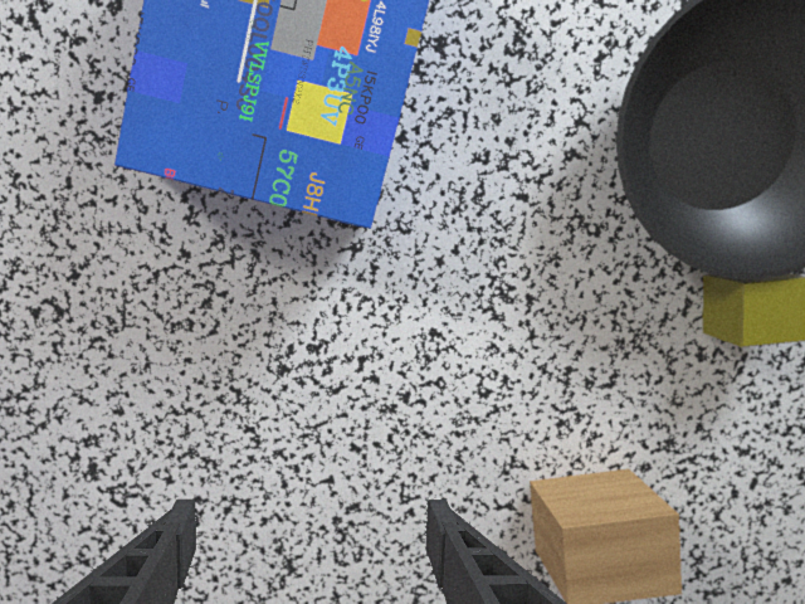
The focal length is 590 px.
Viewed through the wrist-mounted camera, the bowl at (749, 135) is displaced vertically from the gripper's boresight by 121 millimeters up.
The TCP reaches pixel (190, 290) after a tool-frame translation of 67 millimeters left, 40 millimeters up and 173 millimeters forward.
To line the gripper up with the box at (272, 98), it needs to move 17 millimeters left.
